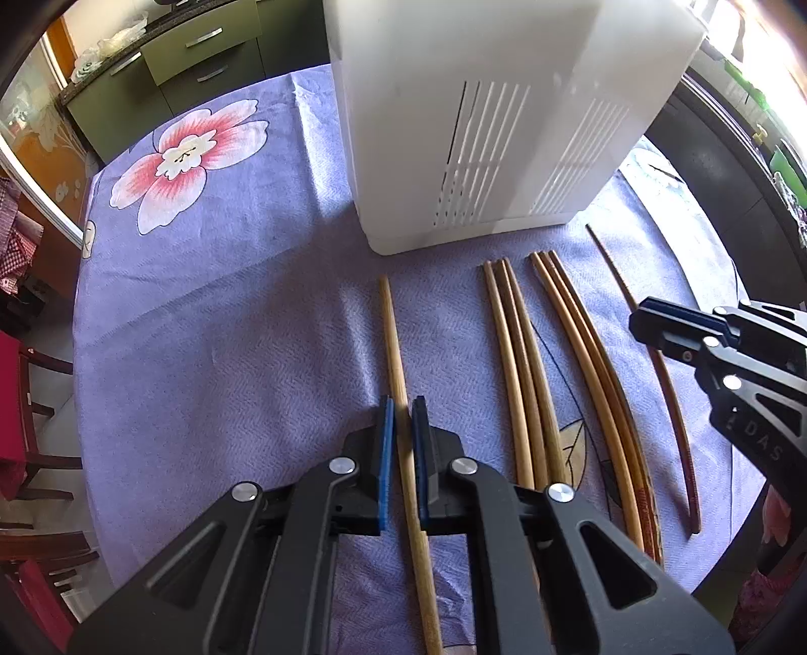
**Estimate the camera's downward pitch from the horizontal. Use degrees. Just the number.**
70

